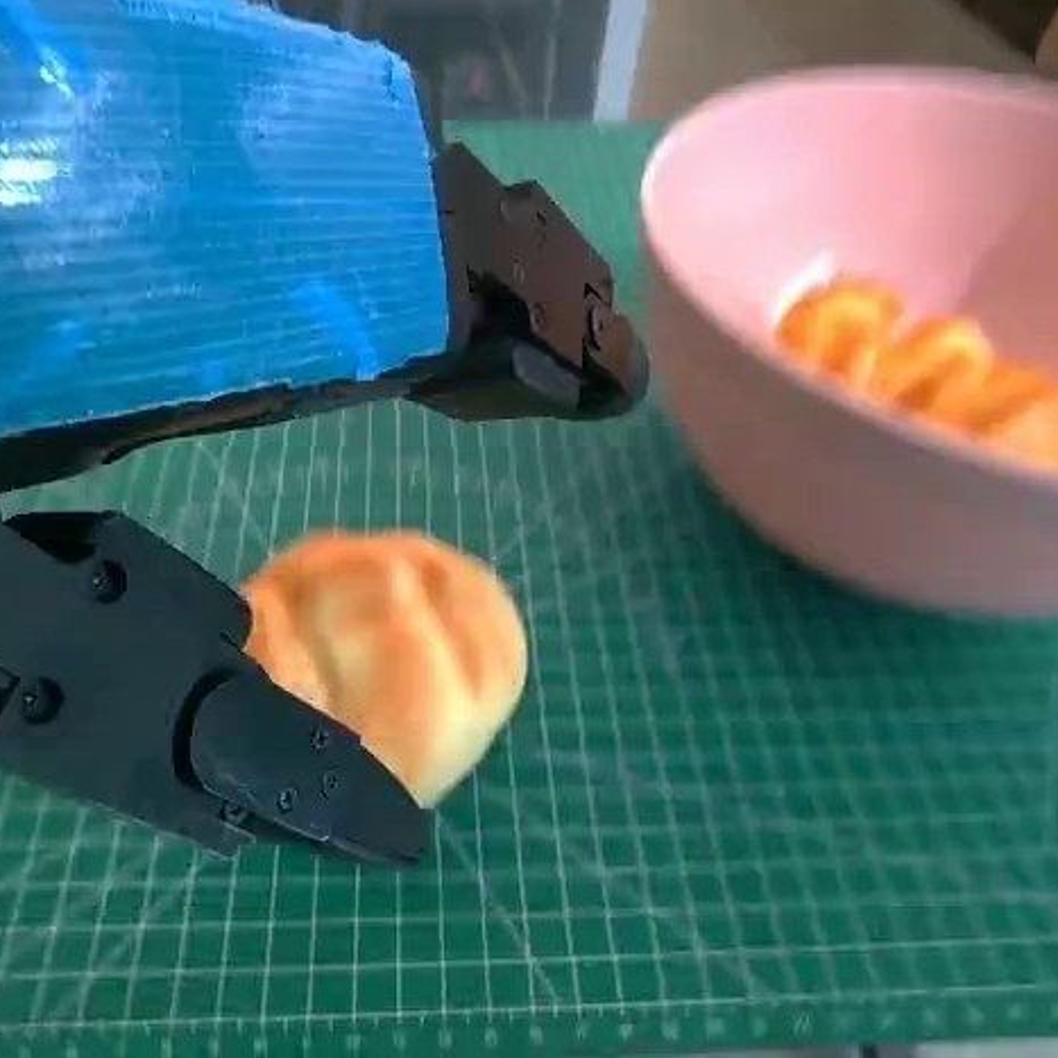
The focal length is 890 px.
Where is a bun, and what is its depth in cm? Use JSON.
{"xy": [390, 658], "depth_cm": 19.5}
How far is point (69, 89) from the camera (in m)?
0.06
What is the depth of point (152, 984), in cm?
19.1
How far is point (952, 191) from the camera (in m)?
0.29
